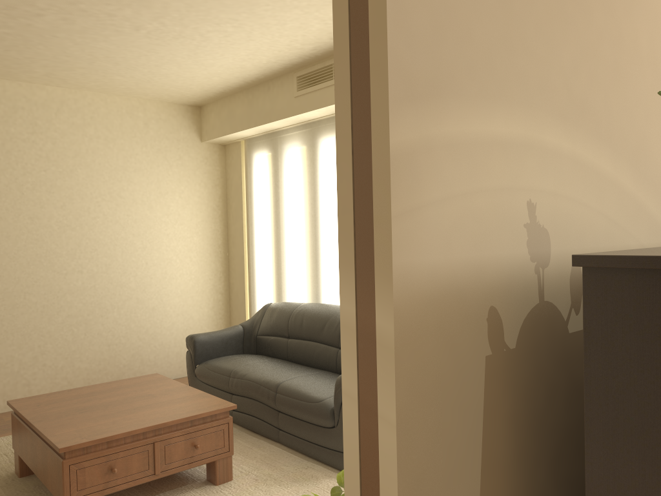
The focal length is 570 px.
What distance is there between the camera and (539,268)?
1028 mm

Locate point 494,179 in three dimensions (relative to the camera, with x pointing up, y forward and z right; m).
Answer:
(0.11, 0.93, 0.27)

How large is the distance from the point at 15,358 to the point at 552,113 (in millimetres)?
5461

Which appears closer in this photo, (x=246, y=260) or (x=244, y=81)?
(x=244, y=81)

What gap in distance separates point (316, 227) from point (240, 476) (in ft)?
8.03

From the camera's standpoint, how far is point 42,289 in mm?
5376

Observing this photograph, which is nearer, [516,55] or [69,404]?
[516,55]

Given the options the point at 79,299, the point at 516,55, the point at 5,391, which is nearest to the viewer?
the point at 516,55

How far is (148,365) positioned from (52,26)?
3477 mm

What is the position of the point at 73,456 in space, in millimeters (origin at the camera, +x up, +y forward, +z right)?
(-1084, 2980, -1336)

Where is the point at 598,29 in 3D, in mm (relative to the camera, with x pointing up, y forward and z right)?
(449, 1176, 549)

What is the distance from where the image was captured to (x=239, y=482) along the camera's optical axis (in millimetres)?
3567

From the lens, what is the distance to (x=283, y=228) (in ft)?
19.0

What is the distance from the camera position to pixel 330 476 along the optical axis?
3618 mm

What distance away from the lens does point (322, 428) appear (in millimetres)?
3809

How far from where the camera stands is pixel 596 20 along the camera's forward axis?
46.1 inches

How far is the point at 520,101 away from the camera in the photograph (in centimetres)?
98

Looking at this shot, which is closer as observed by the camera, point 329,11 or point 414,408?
point 414,408

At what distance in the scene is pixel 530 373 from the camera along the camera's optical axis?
1008 mm

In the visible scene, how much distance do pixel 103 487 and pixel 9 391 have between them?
8.93 ft

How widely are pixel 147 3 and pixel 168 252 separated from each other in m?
3.12

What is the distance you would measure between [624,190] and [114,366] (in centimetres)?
553

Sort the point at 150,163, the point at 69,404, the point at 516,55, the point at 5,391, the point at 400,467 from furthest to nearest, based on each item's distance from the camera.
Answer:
the point at 150,163
the point at 5,391
the point at 69,404
the point at 516,55
the point at 400,467
